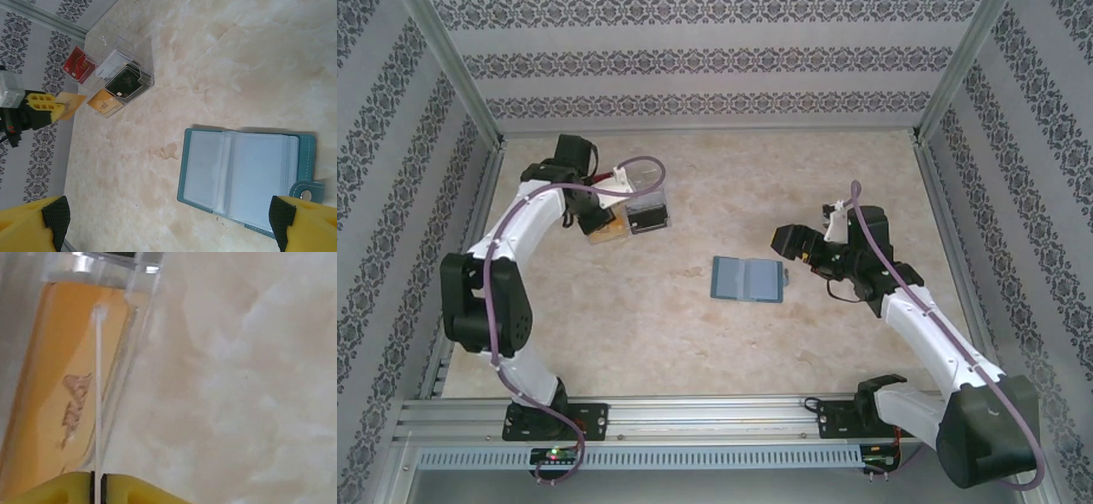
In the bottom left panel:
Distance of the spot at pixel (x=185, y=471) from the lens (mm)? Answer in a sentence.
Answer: From the viewpoint of this photo, the spot at pixel (x=185, y=471) is 220 mm away.
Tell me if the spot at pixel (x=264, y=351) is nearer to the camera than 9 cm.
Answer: no
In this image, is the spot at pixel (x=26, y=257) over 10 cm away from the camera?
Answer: yes
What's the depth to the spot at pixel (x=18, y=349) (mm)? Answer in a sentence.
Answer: The range from the camera to the spot at pixel (x=18, y=349) is 215 mm.
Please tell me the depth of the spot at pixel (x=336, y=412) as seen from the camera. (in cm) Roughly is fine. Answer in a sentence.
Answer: From the lens, the spot at pixel (x=336, y=412) is about 21 cm away.
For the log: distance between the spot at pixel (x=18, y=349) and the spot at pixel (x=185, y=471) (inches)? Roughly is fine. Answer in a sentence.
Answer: From the spot at pixel (x=18, y=349) to the spot at pixel (x=185, y=471) it is 4 in.
